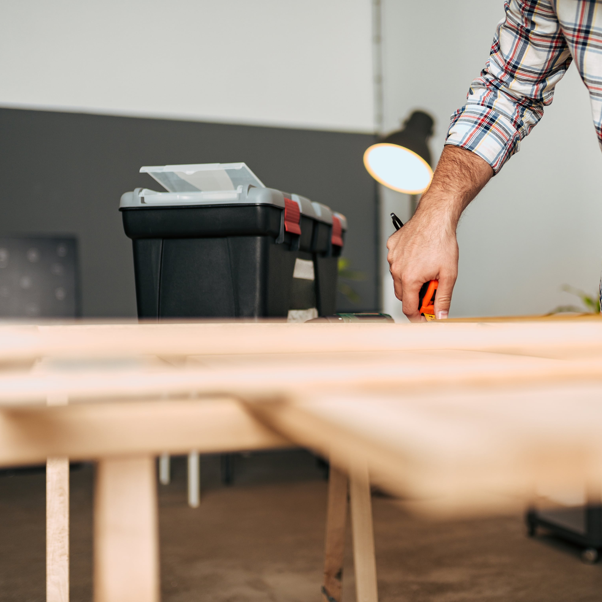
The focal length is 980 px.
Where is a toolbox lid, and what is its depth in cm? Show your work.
Pixel: (202, 187)
Endpoints: (123, 195), (279, 191)
Apparent size = sqrt((279 - 123)^2 + (195 - 191)^2) = 156 px
True size: about 25.0 cm
Distance = focal length * true size / apparent size = 980 * 25.0 / 156 = 157.1 cm
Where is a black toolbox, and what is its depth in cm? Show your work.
Pixel: (231, 246)
Endpoints: (124, 224), (338, 266)
Apparent size = sqrt((338 - 124)^2 + (266 - 224)^2) = 218 px
True size: about 34.1 cm
Distance = focal length * true size / apparent size = 980 * 34.1 / 218 = 153.3 cm
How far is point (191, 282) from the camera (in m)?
1.535
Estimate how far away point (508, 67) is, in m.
1.184
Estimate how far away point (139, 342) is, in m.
0.680
